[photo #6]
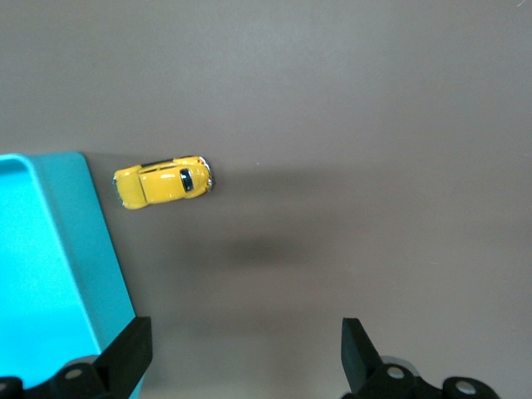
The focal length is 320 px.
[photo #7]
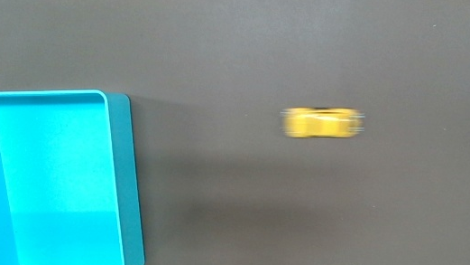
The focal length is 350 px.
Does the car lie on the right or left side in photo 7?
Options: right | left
right

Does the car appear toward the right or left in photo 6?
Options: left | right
left

